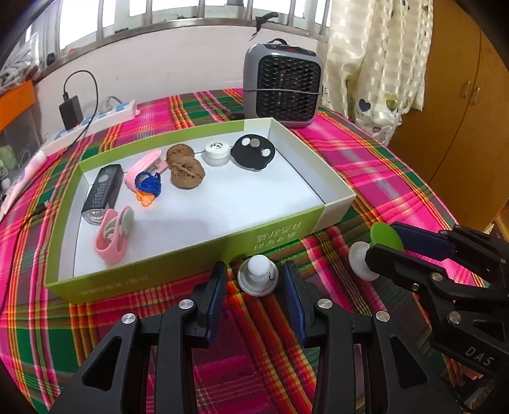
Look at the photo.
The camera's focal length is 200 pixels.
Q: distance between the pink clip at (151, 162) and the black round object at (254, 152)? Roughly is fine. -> 0.10 meters.
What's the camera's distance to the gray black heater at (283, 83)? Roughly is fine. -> 0.22 meters.
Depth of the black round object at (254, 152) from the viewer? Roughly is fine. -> 0.19 meters.
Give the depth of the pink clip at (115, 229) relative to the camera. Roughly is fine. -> 0.12 meters.
